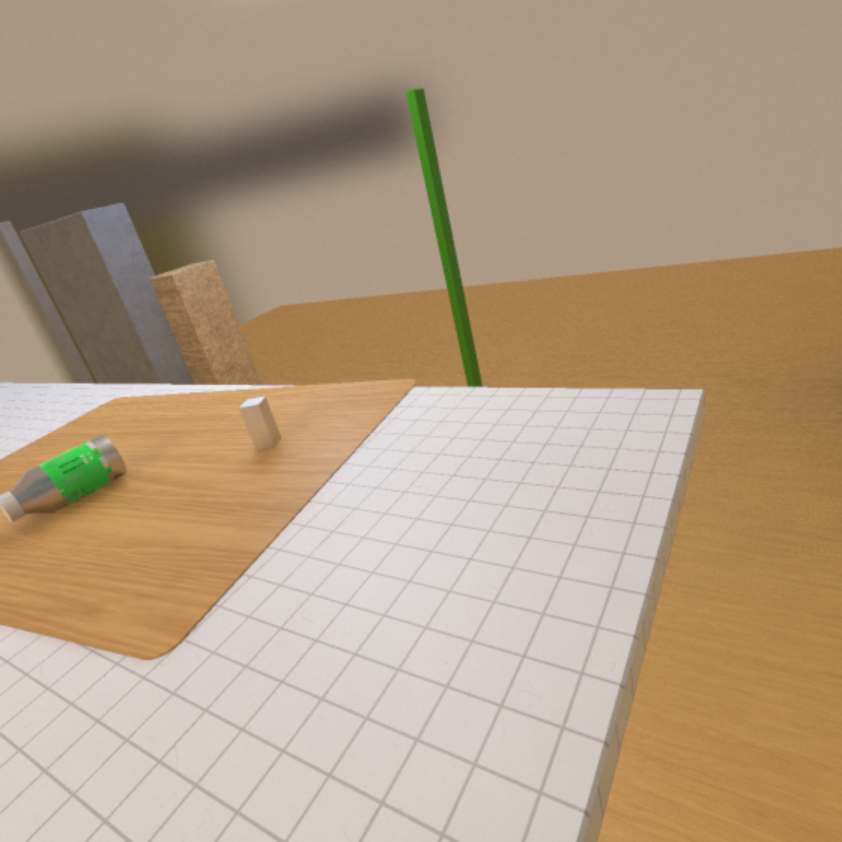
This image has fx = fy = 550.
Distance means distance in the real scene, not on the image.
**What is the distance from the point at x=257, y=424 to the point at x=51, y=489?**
Roughly 22.0 cm

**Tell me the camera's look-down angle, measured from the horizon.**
Roughly 25°

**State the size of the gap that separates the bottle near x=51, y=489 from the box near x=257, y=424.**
Roughly 15.1 cm

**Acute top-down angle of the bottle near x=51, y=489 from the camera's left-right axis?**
Roughly 51°

